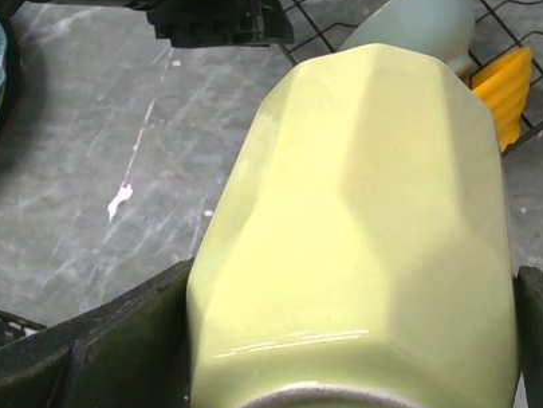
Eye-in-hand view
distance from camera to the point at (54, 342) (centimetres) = 10
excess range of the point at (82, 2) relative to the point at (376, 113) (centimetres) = 17
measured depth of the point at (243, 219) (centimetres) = 12
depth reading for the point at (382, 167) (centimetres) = 13
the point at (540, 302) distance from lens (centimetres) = 11
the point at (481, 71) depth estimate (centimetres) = 45
